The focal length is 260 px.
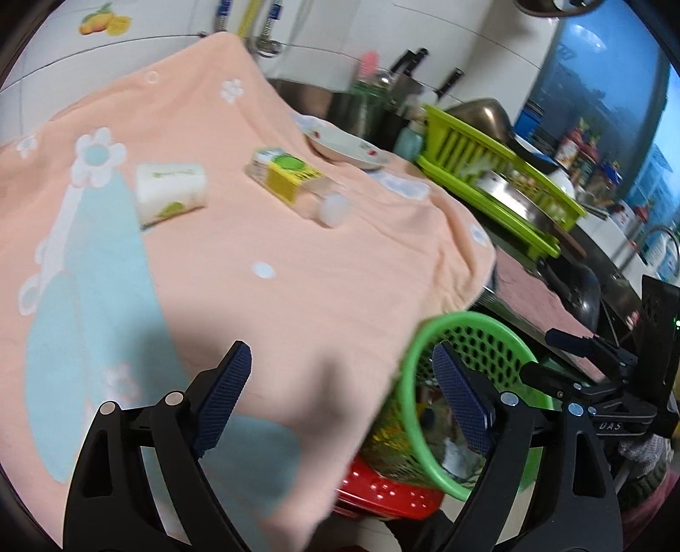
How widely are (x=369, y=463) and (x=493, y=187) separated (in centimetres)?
56.4

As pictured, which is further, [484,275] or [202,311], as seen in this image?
[484,275]

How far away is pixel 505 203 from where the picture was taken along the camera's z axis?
1.477 ft

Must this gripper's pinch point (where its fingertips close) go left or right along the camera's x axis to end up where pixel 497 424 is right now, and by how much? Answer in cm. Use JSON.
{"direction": "right", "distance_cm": 4.9}

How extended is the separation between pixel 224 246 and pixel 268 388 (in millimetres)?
152

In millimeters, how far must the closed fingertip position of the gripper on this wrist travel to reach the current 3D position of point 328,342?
85

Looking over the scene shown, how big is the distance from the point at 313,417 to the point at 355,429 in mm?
33

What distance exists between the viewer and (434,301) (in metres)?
0.353

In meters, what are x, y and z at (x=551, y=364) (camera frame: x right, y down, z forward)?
(0.401, 0.173, 0.362)

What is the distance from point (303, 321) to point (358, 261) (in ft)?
0.341

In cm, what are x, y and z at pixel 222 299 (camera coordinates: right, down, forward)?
(-10.3, 2.1, 20.8)

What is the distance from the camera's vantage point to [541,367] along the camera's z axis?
0.464ft

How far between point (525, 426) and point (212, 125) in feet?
1.579

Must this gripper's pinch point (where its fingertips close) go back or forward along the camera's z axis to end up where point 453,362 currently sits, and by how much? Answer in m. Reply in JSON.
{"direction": "back", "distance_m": 0.038}

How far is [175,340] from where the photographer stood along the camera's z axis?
16.8cm

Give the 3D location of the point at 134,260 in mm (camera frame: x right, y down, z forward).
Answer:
(-204, -13, 199)

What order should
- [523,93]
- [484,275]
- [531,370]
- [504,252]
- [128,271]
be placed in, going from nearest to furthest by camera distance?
[531,370] < [128,271] < [484,275] < [504,252] < [523,93]

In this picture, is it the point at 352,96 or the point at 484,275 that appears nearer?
the point at 484,275

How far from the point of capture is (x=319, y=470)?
140 mm

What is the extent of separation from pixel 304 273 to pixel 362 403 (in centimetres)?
13.4

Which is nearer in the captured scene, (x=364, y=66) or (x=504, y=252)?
(x=504, y=252)

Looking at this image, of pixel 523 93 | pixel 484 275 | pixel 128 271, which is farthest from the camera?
pixel 523 93

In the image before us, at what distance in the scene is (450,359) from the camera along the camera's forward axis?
0.095 m

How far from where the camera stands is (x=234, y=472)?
121 mm

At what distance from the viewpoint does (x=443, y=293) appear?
0.355m

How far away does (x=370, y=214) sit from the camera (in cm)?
35.9

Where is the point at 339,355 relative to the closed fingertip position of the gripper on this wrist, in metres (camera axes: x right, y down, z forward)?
(-0.002, 0.032, 0.076)
